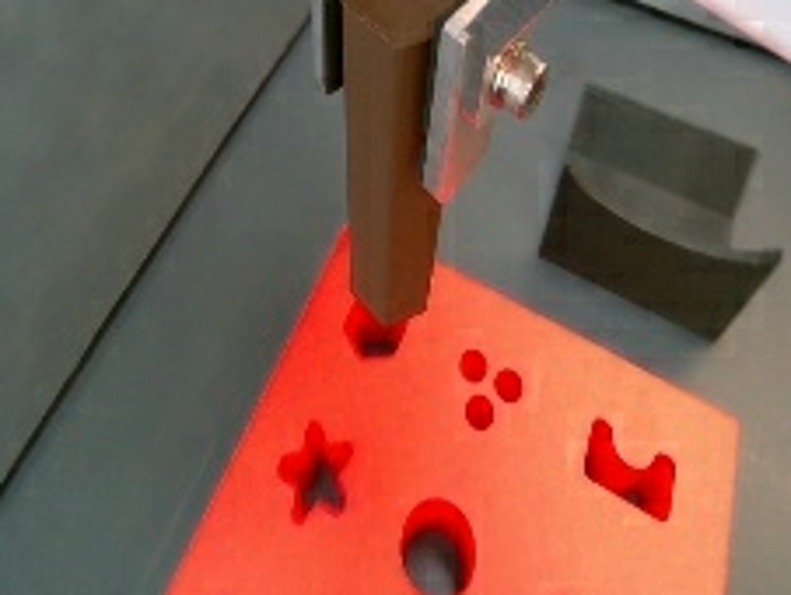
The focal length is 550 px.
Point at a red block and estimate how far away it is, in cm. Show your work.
Position in the image: (582, 498)
Opposite edges: (239, 451), (733, 451)
Size in the image = 733 − 239 = 494 px
Actual size ≈ 25.2 cm
Depth = focal length × actual size / size in the image = 550 × 25.2 / 494 = 28.1 cm
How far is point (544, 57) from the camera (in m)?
0.47
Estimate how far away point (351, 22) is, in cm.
13.0
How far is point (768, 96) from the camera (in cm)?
44.5
